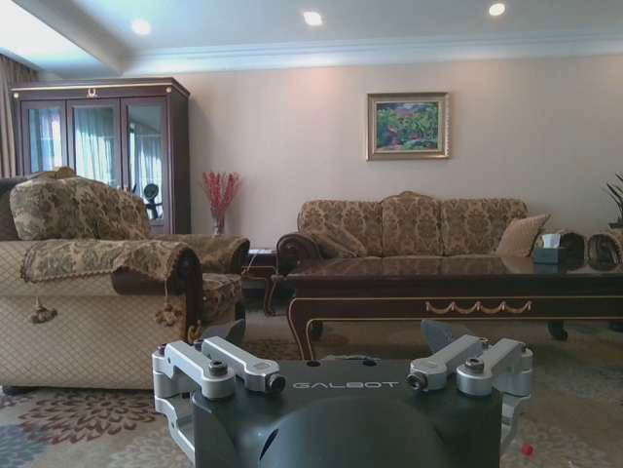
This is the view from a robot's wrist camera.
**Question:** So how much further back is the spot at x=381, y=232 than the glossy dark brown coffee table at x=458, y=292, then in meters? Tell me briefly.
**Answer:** Around 1.80m deeper.

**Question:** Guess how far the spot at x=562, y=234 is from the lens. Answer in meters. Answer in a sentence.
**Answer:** Its depth is about 2.65m.

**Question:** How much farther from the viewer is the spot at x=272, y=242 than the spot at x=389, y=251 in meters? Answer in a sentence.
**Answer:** The gap is 0.51m.

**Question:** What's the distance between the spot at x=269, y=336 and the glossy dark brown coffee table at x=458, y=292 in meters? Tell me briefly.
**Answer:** 1.30m

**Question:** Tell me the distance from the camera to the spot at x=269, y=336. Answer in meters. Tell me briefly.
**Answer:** 2.48m or so.

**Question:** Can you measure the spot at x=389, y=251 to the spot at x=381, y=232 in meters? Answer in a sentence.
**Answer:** It's about 0.25m.

